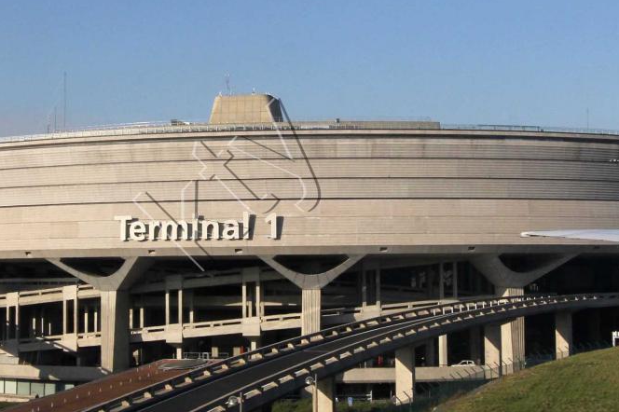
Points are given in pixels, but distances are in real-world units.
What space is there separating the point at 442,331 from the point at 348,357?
46.7ft

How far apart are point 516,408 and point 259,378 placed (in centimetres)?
1611

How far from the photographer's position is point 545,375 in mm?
65204

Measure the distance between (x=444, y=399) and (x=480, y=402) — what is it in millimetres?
8897

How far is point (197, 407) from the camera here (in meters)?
49.9

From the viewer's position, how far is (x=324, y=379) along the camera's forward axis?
2493 inches

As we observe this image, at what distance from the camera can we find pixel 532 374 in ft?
220

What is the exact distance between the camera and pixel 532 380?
204 ft

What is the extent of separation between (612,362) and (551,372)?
247 inches

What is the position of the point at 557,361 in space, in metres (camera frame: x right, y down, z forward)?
(17.08, 10.75, 76.56)

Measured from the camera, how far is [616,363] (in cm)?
6960

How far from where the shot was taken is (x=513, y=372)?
7898cm

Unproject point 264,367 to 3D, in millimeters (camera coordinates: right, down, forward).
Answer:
(-2738, 9715, 65109)

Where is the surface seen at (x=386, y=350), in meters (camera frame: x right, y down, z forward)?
(4.83, 9.14, 69.31)

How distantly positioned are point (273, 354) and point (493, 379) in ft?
53.9

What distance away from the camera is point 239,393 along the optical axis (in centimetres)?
5196

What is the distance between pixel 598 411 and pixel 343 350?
20.0 metres

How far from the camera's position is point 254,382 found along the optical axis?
57.5 m
